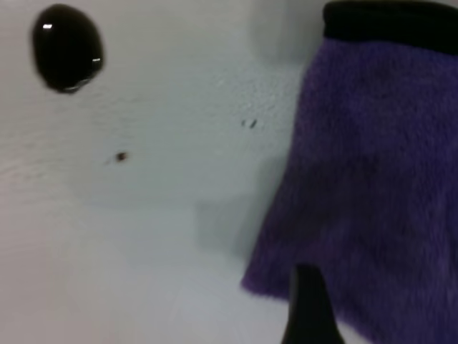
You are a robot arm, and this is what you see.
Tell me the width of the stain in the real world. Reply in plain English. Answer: roughly 0.030 m
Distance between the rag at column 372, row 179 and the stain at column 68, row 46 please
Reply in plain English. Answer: I get 0.131 m.
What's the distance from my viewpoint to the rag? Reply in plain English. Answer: Approximately 0.170 m.
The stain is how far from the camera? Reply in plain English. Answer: It's about 0.175 m away.
